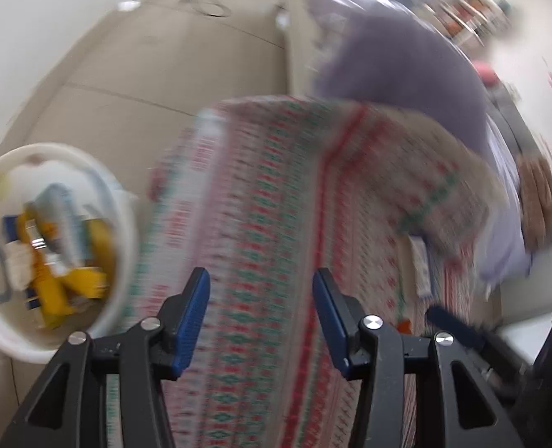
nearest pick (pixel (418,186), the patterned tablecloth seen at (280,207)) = the patterned tablecloth seen at (280,207)
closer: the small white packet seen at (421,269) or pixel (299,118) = pixel (299,118)
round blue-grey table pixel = no round blue-grey table visible
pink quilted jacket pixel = not found
